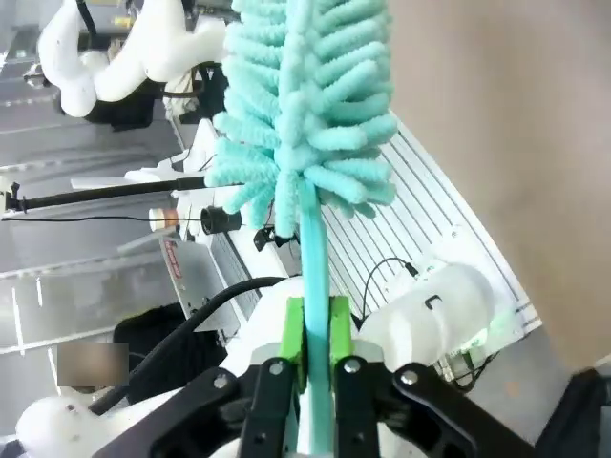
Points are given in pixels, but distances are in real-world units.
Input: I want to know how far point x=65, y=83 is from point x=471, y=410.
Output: 105.9 centimetres
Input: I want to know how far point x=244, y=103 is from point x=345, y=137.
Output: 4.2 centimetres
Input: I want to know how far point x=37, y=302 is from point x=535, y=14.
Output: 380.6 centimetres
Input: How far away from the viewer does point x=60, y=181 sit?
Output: 321.1 centimetres
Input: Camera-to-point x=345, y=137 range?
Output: 10.5 centimetres
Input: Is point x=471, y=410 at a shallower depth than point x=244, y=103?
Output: yes
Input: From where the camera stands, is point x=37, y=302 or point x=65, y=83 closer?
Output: point x=65, y=83
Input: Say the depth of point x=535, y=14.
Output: 28.3 centimetres
